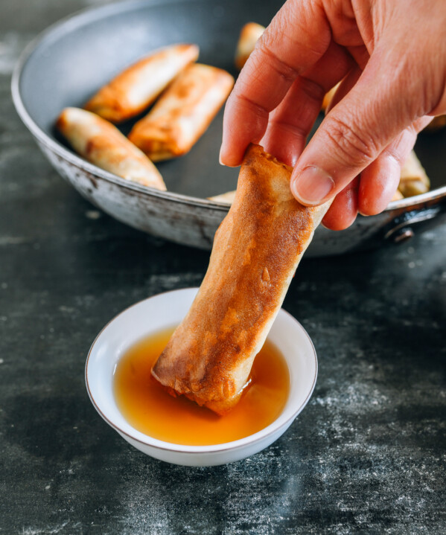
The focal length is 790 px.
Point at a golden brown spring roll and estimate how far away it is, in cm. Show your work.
Position in the image: (239, 286)
Edge pixels: (194, 399), (286, 165)
Size in pixels = √((286 - 194)² + (399 - 165)²) = 251 px
Actual size ≈ 10.0 cm
Distance = focal length · actual size / size in pixels = 790 · 10.0 / 251 = 31.5 cm
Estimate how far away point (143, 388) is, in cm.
34.5
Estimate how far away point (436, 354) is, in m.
0.384
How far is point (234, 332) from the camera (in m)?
0.315
